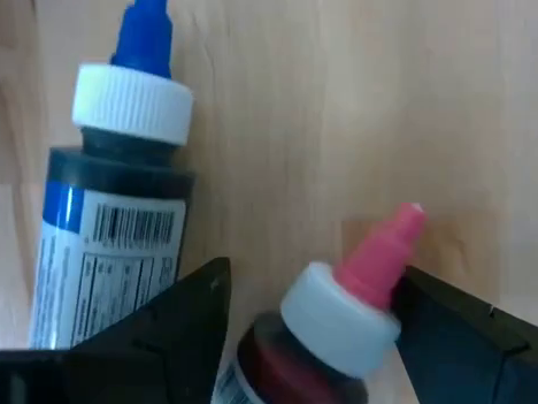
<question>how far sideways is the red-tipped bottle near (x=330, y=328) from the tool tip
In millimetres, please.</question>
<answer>right 2</answer>
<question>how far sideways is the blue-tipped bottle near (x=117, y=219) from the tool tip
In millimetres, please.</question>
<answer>left 44</answer>
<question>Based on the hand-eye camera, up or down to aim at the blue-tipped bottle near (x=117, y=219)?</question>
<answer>up</answer>
